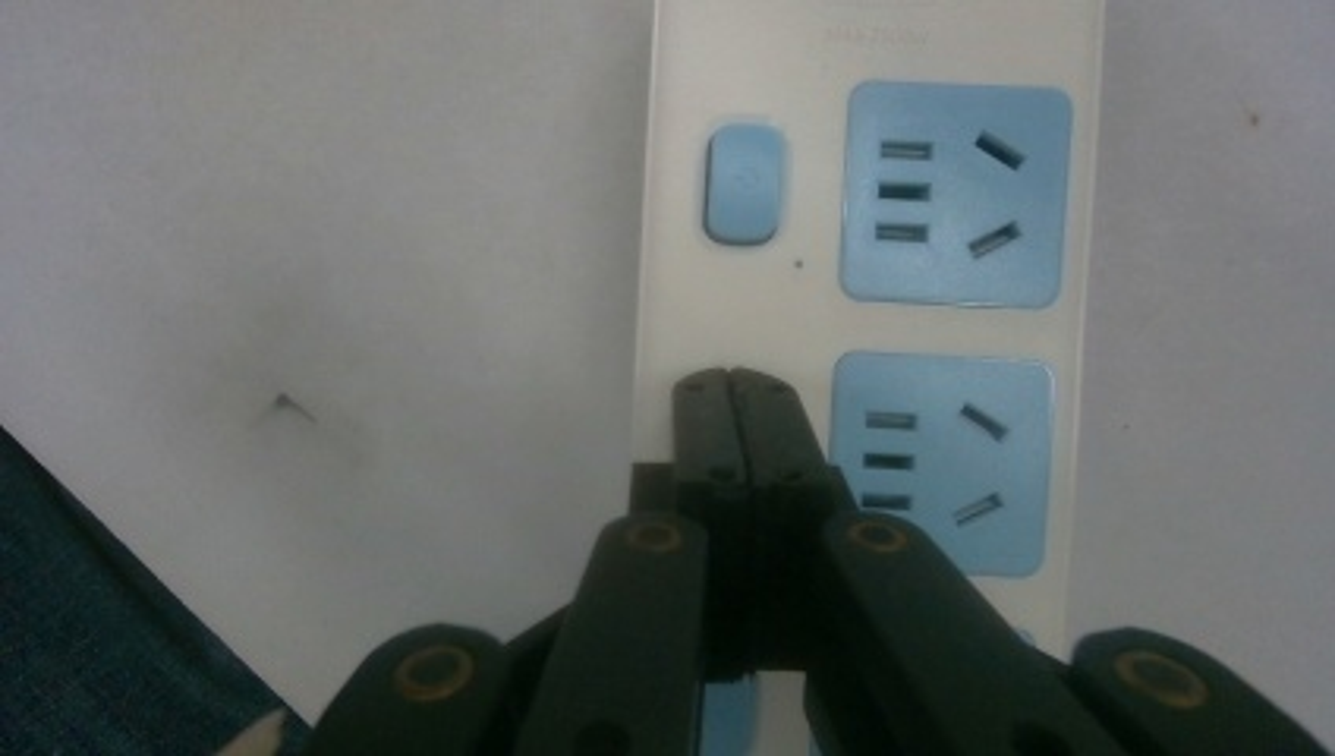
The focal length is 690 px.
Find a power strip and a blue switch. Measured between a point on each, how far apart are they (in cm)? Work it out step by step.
Power strip: at (870, 165), depth ≈ 10.6 cm
Blue switch: at (744, 184), depth ≈ 10.6 cm
Gap across the image ≈ 2.0 cm
Depth gap = 10.6 - 10.6 = 0.0 cm
Total distance = √(gap across the image² + depth gap²) = √(2.0² + 0.0²) = 2.0 cm
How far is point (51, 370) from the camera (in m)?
0.141
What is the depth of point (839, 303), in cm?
10.7
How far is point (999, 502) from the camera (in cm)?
10.6
